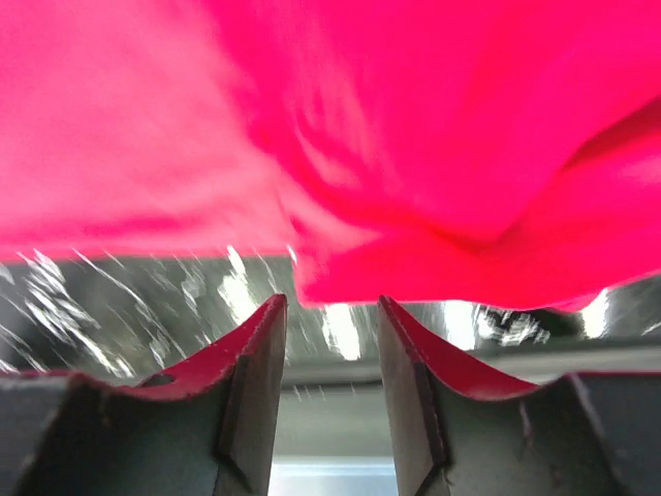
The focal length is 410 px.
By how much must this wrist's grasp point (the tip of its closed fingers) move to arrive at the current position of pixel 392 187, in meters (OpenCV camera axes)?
(0.030, -0.051, 0.047)

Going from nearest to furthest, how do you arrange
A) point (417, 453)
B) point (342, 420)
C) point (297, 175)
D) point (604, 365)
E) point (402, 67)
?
point (417, 453), point (402, 67), point (297, 175), point (604, 365), point (342, 420)

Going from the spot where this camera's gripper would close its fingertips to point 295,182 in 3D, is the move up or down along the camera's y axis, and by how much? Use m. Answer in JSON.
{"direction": "up", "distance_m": 0.054}

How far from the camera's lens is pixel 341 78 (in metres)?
0.171

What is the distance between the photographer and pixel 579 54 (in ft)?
0.487

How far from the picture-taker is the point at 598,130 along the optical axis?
0.165 m

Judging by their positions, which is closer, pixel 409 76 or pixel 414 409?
pixel 414 409

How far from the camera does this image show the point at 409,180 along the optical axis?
0.628ft

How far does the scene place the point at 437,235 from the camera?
20.0cm

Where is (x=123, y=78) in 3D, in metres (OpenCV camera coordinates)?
(-0.098, -0.081, 0.186)

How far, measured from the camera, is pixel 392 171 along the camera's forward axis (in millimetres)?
191

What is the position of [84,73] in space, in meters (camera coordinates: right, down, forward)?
(-0.118, -0.084, 0.188)

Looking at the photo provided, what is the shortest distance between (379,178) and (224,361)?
0.430 ft

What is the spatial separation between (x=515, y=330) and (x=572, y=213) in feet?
0.358

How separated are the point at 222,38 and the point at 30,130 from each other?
0.126 meters

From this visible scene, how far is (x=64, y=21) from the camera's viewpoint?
0.571 ft

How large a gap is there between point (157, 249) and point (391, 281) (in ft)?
0.503

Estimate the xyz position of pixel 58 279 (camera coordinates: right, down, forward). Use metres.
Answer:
(-0.204, 0.020, 0.295)

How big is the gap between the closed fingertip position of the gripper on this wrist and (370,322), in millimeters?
136

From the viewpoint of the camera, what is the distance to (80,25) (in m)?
0.174

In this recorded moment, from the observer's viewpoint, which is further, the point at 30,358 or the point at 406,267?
the point at 30,358

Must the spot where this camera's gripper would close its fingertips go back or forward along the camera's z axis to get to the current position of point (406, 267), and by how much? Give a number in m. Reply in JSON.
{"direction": "forward", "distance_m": 0.054}

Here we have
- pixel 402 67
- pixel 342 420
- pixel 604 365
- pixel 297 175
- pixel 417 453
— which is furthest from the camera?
pixel 342 420

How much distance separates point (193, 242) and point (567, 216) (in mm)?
205

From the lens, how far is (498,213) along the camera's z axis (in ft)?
0.610

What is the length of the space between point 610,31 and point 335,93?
0.342ft

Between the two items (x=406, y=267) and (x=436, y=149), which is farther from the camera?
(x=406, y=267)
